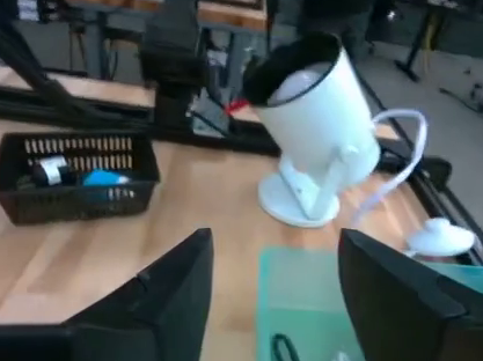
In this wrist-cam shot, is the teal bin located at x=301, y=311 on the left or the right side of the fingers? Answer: Right
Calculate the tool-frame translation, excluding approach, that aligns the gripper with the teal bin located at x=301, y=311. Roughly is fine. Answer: 4 centimeters to the right, 18 centimeters down
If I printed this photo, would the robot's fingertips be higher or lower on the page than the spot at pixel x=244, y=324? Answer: Higher
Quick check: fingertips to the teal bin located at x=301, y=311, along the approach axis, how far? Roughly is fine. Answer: 19 centimeters
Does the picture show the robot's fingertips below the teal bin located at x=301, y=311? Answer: No
